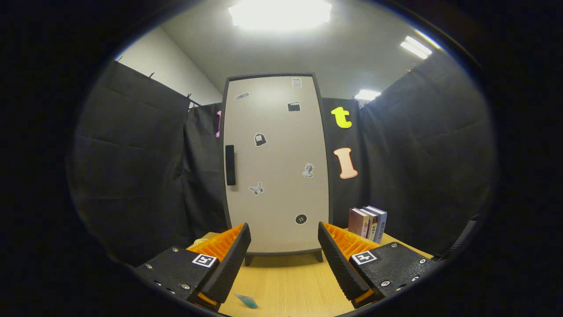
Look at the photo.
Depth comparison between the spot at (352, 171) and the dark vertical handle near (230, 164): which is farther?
spot at (352, 171)
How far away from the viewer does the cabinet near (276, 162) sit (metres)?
0.461
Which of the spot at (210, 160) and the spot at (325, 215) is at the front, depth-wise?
spot at (325, 215)
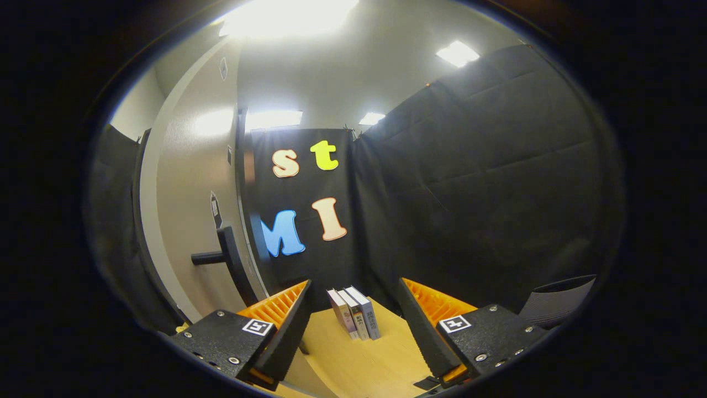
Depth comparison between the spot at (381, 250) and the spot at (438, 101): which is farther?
spot at (381, 250)
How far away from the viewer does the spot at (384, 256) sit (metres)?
1.012
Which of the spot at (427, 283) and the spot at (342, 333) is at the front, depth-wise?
spot at (342, 333)
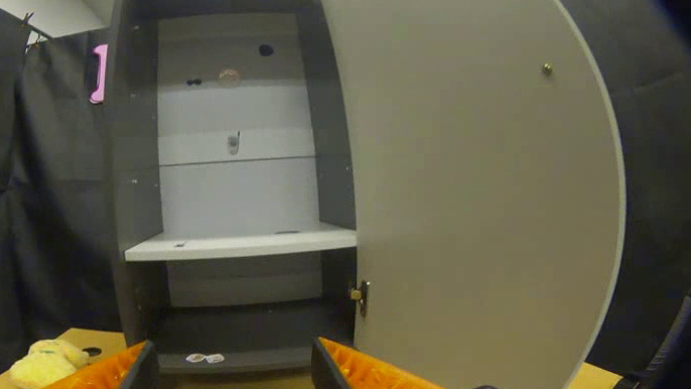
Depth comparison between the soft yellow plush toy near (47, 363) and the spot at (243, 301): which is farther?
spot at (243, 301)
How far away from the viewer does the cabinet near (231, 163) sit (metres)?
0.645
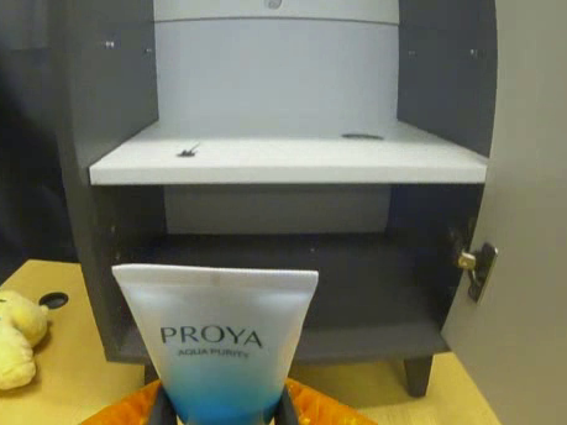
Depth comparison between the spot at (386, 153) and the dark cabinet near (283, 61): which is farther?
dark cabinet near (283, 61)
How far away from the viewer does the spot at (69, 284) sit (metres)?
0.603
